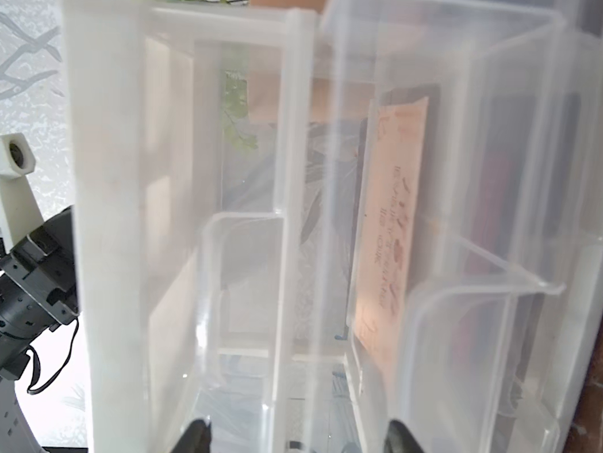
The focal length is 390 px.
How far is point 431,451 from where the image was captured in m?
0.204

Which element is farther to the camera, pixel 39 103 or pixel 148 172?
pixel 39 103

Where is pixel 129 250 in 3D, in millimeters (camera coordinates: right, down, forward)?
(-72, 9, 161)

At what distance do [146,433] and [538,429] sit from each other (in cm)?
19.8

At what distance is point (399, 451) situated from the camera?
8.3cm

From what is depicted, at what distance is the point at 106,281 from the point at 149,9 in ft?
0.336

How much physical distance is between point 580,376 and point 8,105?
926mm

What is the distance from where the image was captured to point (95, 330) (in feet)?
0.550

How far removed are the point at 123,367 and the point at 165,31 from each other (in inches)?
5.43

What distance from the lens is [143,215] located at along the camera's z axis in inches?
6.37

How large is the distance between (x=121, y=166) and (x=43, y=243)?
18.8cm

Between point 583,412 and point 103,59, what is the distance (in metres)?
0.252

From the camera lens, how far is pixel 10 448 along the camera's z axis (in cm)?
40.4

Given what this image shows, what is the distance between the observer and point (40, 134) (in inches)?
29.09

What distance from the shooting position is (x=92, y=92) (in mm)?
143

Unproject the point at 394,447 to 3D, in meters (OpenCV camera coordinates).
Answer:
(0.020, 0.045, 0.086)

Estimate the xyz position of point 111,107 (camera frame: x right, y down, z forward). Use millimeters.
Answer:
(-73, -43, 145)

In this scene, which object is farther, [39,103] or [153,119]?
[39,103]

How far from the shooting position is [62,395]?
82.6 cm

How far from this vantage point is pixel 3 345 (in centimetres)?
32.2
